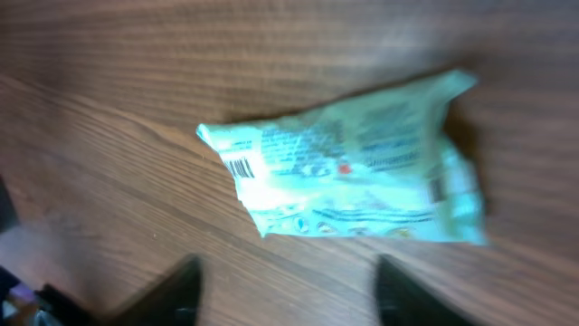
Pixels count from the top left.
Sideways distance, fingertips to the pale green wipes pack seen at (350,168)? 2.7cm to the right
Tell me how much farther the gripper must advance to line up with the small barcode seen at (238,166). 6.5cm
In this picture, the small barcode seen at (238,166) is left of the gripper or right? left
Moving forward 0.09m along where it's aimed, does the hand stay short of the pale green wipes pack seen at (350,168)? no
